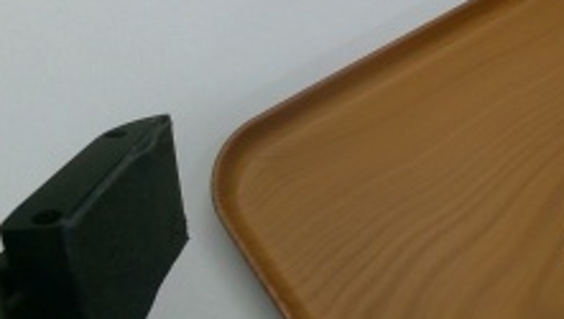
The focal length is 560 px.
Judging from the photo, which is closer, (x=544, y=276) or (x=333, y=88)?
(x=544, y=276)

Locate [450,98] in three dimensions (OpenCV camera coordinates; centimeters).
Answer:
(7.6, -2.8, 24.4)

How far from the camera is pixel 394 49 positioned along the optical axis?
9.90 inches

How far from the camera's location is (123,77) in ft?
0.871

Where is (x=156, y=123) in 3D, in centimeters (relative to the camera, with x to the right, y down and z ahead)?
(-2.3, -0.7, 10.8)

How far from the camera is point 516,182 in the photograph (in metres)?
0.219

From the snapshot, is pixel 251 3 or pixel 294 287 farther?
pixel 251 3

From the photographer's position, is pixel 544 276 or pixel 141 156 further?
pixel 544 276

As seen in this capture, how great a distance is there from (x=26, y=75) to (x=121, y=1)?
6.0cm

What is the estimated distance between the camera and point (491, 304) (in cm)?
19.5

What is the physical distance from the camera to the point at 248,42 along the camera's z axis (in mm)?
273

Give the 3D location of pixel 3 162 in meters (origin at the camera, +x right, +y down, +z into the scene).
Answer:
(-0.116, 0.001, 0.245)

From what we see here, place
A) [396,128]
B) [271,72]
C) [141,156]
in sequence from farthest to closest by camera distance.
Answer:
1. [271,72]
2. [396,128]
3. [141,156]

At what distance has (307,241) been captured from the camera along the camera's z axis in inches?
8.43

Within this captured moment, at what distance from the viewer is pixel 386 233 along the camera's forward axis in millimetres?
213

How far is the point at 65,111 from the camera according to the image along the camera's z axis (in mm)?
257

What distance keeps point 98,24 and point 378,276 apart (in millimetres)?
186

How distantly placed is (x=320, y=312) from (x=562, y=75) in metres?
0.158

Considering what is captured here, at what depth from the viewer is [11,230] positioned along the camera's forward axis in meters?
0.077

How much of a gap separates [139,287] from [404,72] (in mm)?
188

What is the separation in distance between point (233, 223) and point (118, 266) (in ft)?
0.423

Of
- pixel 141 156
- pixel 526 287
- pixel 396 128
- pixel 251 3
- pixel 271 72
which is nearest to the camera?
pixel 141 156
